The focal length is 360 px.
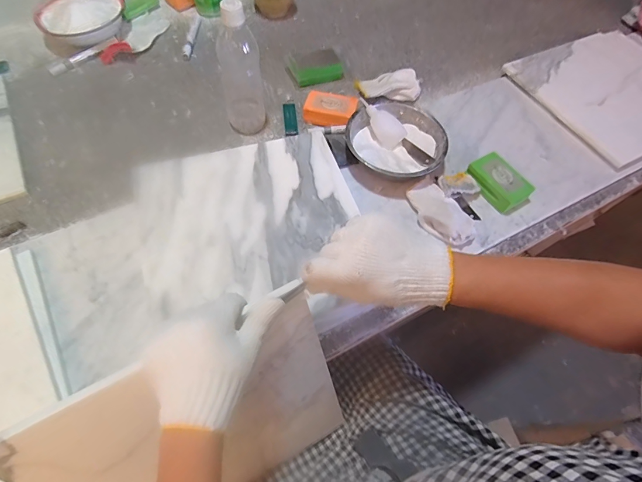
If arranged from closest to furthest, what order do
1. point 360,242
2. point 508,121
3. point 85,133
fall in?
point 360,242, point 85,133, point 508,121

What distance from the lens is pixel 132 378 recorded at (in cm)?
33.7

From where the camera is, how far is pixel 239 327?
326 mm

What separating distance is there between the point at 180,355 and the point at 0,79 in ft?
2.351

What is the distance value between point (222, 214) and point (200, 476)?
320 millimetres

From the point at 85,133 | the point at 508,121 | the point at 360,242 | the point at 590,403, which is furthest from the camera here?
the point at 590,403

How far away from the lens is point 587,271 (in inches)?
12.41

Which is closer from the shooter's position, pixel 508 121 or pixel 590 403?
pixel 508 121

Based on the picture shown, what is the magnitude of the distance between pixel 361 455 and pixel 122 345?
0.333 m

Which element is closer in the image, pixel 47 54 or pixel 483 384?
pixel 47 54

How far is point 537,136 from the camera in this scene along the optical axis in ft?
2.193

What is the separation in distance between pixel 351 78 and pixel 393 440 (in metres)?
0.651

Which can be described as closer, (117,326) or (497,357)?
(117,326)

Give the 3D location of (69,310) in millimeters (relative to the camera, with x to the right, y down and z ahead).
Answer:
(-318, 88, 453)

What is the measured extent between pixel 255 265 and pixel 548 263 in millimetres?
327

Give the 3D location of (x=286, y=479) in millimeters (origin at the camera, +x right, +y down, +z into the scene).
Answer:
(-47, 327, 490)

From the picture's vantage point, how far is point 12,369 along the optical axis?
1.300ft

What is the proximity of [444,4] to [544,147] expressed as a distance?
46.9cm

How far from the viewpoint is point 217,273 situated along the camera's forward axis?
1.510 feet

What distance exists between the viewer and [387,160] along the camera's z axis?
0.579 meters

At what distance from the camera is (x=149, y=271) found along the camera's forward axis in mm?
457

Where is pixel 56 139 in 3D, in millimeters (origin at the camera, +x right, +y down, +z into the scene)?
(-449, -172, 606)

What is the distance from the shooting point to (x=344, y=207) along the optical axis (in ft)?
1.721
